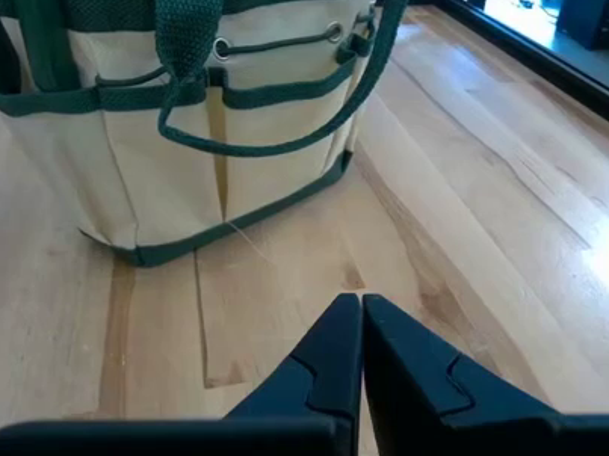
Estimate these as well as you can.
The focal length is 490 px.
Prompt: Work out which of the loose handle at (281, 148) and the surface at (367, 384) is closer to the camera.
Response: The surface at (367, 384)

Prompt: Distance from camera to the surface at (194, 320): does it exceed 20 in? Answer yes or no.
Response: No

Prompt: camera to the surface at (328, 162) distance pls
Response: 30.0 cm

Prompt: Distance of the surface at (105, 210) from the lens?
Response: 23.7 cm

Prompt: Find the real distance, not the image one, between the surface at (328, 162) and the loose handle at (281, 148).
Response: 5.5 cm

